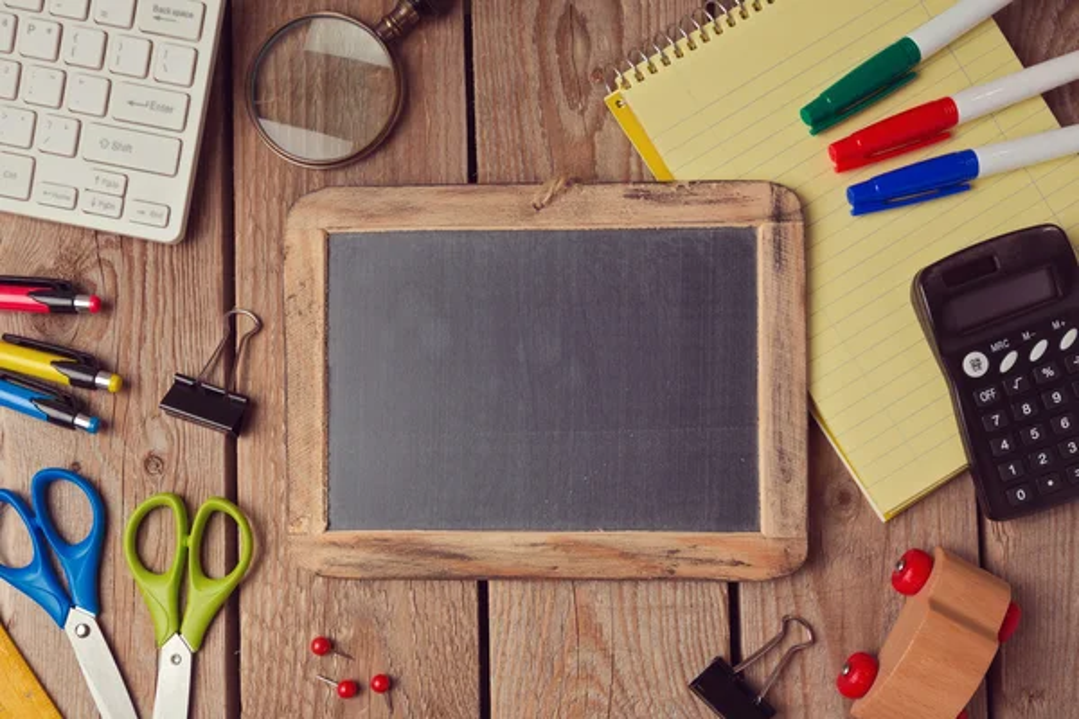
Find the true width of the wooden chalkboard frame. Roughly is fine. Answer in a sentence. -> It measures about 212 mm.
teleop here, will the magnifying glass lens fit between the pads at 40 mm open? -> no
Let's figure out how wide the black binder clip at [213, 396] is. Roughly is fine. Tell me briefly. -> Probably around 33 mm.
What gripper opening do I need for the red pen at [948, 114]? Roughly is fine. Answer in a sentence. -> That'd be about 16 mm.
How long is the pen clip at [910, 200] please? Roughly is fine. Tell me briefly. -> About 51 mm.
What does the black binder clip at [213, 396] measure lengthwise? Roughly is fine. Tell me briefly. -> Roughly 52 mm at its longest.
